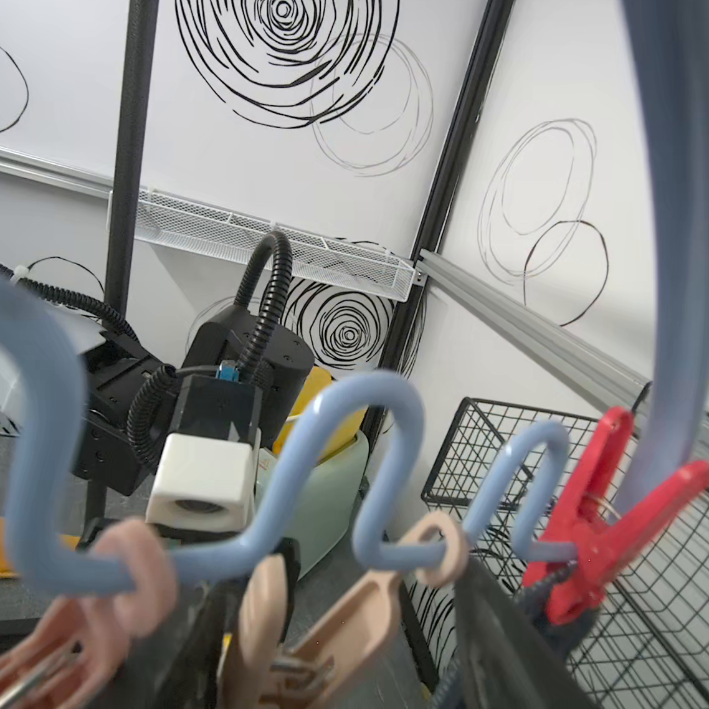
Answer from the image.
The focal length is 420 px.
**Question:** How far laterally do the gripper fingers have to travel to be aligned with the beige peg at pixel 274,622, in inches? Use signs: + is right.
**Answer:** -0.5

